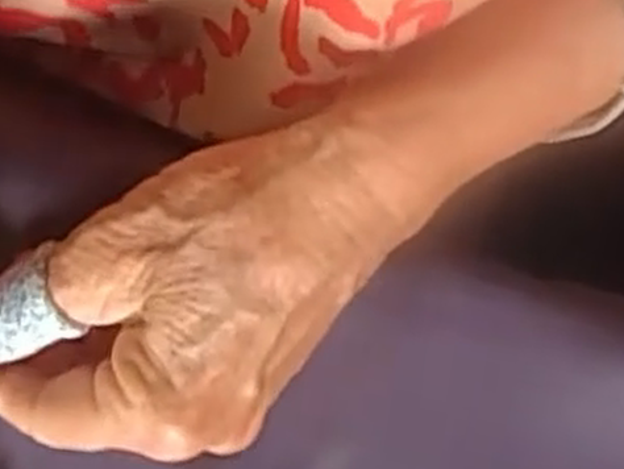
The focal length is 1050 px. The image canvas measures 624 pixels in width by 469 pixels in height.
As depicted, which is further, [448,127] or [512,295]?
[512,295]

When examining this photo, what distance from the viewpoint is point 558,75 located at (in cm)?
26.0

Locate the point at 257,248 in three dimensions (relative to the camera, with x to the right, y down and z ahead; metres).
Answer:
(-0.013, 0.003, 0.244)

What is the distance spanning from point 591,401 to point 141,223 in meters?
0.152

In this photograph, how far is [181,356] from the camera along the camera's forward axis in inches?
9.75

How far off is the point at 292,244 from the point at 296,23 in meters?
0.061

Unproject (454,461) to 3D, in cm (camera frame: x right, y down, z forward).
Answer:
(4.1, 6.7, 31.9)

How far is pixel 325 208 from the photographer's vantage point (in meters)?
0.246

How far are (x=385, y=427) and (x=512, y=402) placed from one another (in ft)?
0.127

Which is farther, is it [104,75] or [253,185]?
[104,75]

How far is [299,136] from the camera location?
0.248 metres

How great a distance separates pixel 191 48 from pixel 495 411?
0.466ft

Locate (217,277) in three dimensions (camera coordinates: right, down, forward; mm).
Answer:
(-22, 10, 245)

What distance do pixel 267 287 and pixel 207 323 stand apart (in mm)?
17

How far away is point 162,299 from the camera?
0.247 m

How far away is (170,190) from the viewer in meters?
0.251

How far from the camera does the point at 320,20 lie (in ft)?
0.854

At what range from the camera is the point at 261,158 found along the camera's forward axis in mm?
248

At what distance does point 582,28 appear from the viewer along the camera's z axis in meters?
0.260

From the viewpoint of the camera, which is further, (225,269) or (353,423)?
(353,423)

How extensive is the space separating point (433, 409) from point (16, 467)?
4.92 inches
